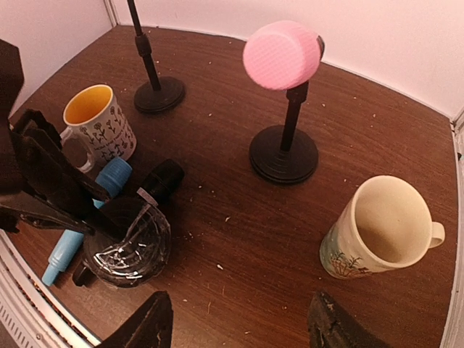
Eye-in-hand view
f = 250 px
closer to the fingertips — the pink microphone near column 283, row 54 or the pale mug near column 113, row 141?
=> The pink microphone.
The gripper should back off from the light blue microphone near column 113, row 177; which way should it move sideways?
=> Right.
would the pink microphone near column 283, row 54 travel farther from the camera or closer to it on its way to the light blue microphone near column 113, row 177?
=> Farther.
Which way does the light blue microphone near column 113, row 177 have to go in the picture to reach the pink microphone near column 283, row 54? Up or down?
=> Up.
